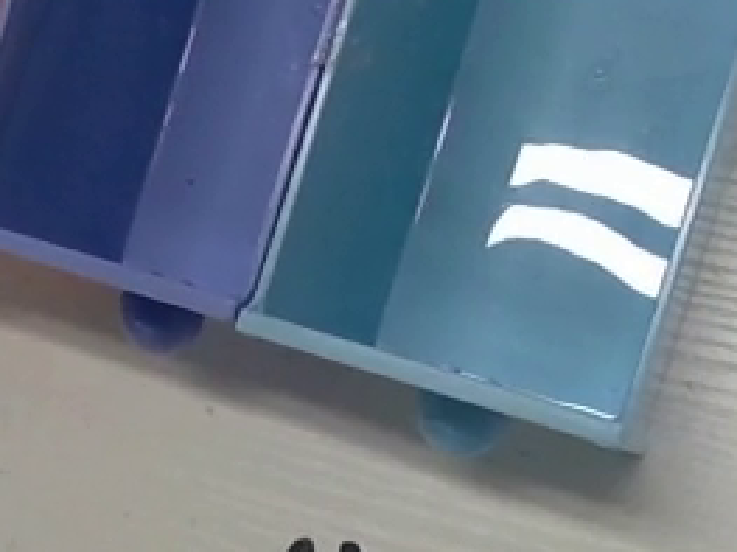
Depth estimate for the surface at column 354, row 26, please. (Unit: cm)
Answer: About 21.8 cm from the camera.
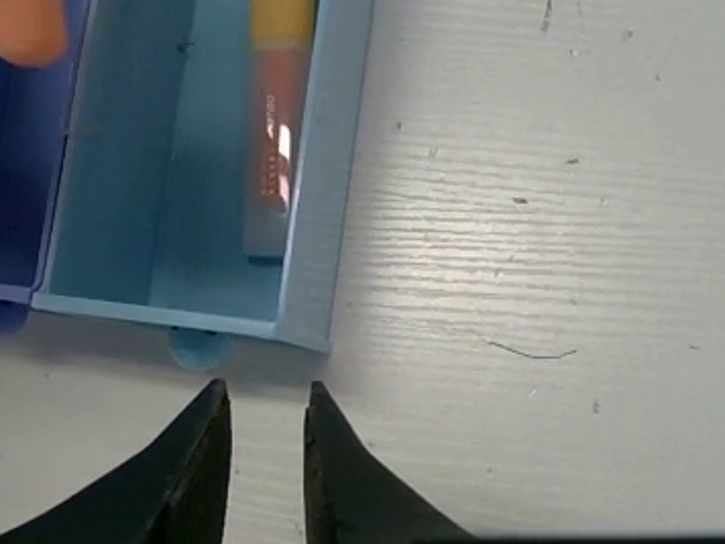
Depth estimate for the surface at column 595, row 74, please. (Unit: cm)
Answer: About 28.5 cm from the camera.
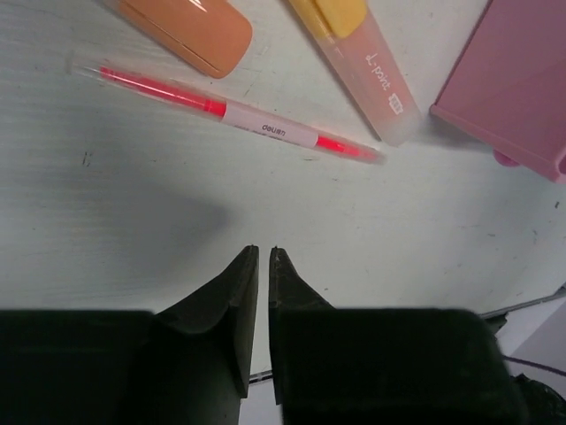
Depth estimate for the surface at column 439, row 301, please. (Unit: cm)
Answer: About 37.1 cm from the camera.
